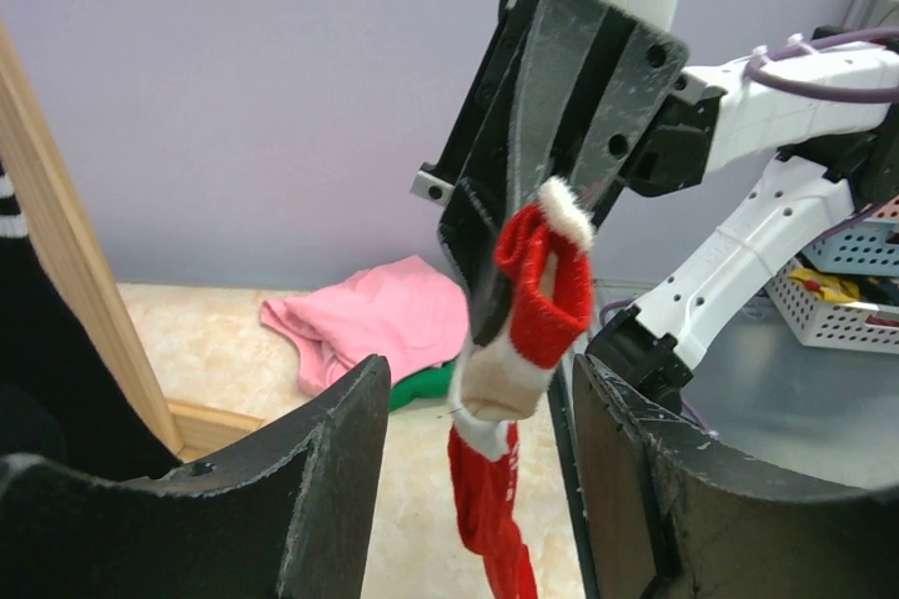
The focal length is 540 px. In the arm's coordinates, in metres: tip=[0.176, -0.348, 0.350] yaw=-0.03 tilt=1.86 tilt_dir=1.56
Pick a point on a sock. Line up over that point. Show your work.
Sock: pixel (20, 323)
Going straight down, the gripper lands at: (479, 369)
Offset right in the picture ≈ -0.204 m
Offset up in the picture ≈ 0.079 m
Picture right, in the arm's axes = (cos(yaw), sin(yaw)) = (cos(-0.03), sin(-0.03)) = (1.000, -0.030)
Picture up, in the arm's axes = (-sin(yaw), cos(yaw)) = (0.030, 1.000)
Move = offset right × picture right + offset up × picture up = -0.204 × (1.000, -0.030) + 0.079 × (0.030, 1.000) = (-0.202, 0.085) m
New position = tip + move = (0.176, -0.348) + (-0.202, 0.085) = (-0.026, -0.263) m
Distance to move = √((-0.202)² + 0.085²) = 0.219 m
Lined up already (within 0.02 m)? 0.219 ≥ 0.02, so no
